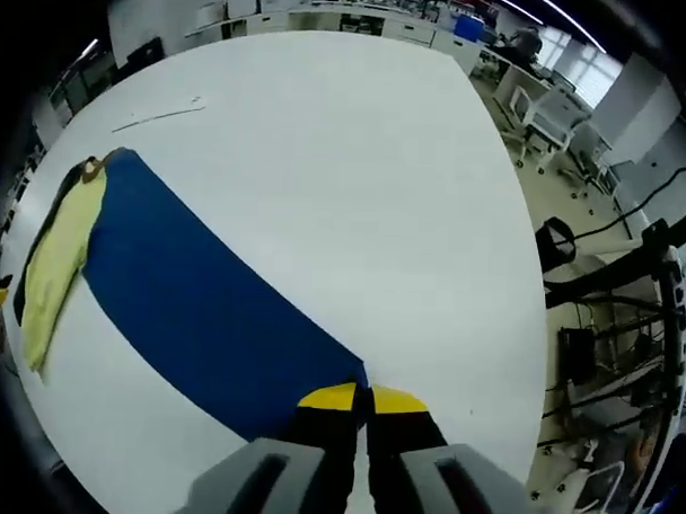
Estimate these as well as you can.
I'm trying to figure out if the blue panel at [200, 311] or the white counter at [358, 176] is closer to the camera. Which?
A. the blue panel B. the white counter
A

What distance separates point [214, 378] from the camera?
A. 7.5 inches B. 4.6 inches
B

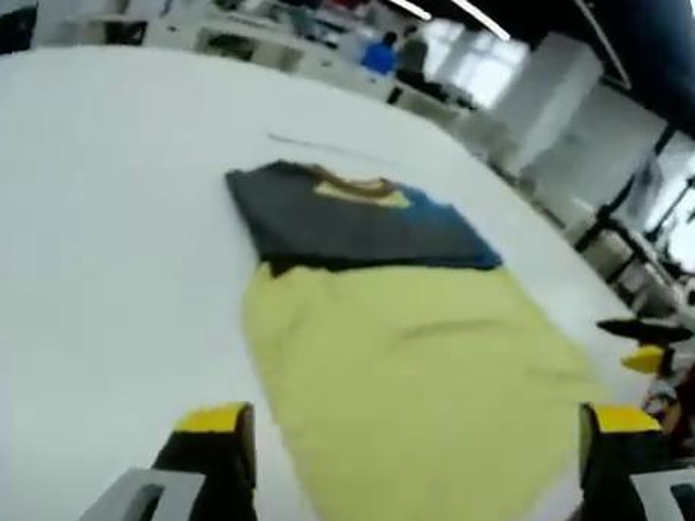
I'm trying to figure out if point [283, 359] or the blue sleeve at [450, 216] is closer to the camera. Which?
A. the blue sleeve at [450, 216] B. point [283, 359]
B

What distance separates point [215, 336] from the camera?
A. 7.5 inches B. 11.7 inches
A

